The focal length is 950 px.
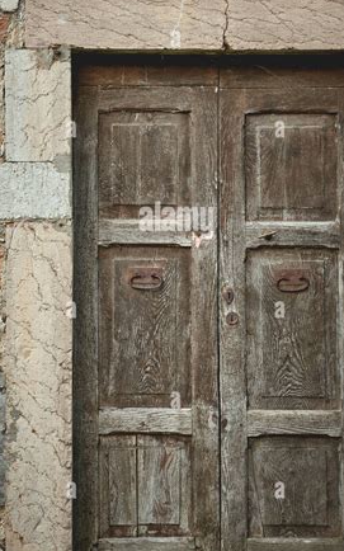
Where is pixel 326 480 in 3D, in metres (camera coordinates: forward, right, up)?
(3.66, 0.59, -0.78)

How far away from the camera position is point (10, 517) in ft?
11.4

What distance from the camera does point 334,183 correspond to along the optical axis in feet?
12.0

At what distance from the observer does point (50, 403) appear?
11.4 feet

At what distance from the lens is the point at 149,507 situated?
366 centimetres

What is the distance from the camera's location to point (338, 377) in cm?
365

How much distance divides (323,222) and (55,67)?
3.83ft

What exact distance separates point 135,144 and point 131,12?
0.50 m

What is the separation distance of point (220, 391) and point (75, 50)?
4.59ft

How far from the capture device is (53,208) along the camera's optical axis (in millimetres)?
3482

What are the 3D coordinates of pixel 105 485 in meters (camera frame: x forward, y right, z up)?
(3.66, -0.25, -0.80)

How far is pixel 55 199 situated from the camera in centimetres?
348

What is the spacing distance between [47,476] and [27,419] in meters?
0.22

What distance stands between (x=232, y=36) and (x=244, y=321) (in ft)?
3.52

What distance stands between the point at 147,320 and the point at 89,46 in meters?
1.06

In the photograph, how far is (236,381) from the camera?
3643 mm

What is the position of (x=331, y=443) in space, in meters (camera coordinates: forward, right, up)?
(3.66, 0.61, -0.64)

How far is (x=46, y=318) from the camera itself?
3.49m
